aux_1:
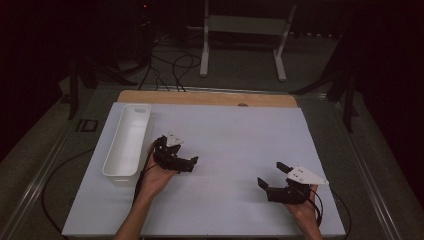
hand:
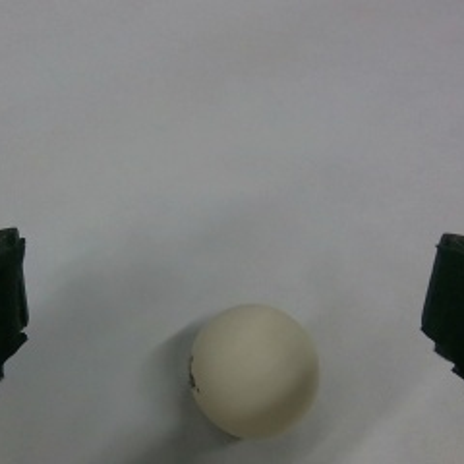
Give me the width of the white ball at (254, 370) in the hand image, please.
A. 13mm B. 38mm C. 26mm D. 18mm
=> B. 38mm
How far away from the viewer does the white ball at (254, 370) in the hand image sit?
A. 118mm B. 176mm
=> A. 118mm
